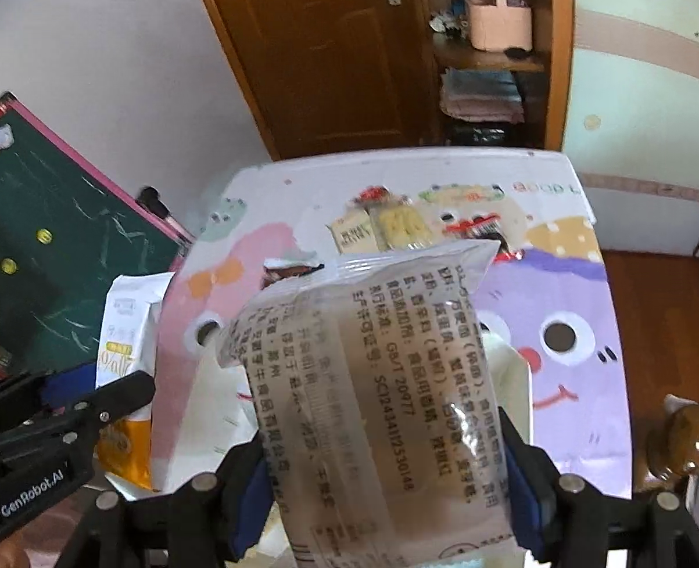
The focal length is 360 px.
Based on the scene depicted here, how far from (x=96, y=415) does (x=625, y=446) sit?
41.9cm

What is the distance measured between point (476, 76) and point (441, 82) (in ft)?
0.68

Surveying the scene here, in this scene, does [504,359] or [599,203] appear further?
[599,203]

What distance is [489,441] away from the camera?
7.9 centimetres

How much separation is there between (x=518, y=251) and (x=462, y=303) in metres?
0.38

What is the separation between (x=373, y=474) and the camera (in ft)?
0.27

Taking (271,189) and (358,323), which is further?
(271,189)

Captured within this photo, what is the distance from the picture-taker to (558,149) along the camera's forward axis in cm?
83.7

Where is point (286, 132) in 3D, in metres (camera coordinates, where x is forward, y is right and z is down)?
(1.693, -0.336, -0.778)

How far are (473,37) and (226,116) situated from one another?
1.10m

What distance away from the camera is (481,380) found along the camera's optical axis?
85 millimetres

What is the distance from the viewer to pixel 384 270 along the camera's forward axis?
0.11 metres

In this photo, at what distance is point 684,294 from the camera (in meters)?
0.91

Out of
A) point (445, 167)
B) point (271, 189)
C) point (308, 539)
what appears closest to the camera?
point (308, 539)

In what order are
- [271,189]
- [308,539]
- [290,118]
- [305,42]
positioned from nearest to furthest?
[308,539] → [271,189] → [305,42] → [290,118]

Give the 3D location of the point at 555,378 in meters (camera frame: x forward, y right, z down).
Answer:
(0.313, 0.212, 0.095)

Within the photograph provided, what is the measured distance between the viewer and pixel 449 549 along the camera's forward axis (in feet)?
0.24

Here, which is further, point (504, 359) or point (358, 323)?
point (504, 359)

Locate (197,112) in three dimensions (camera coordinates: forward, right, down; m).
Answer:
(1.262, -0.641, -0.720)

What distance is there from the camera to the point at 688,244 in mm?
932

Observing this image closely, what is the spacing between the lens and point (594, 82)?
648 mm

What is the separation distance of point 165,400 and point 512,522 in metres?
0.48

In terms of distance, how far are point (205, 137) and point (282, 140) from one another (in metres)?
0.50
